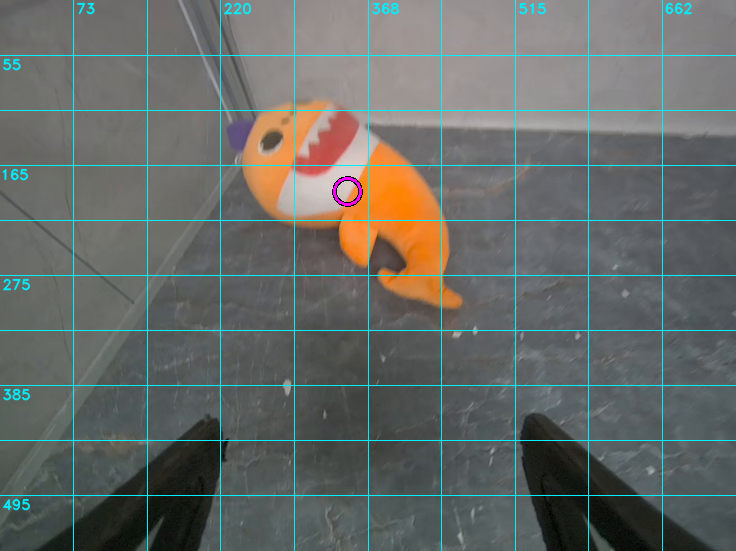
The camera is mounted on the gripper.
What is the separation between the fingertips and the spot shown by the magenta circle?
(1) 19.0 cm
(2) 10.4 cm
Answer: 1
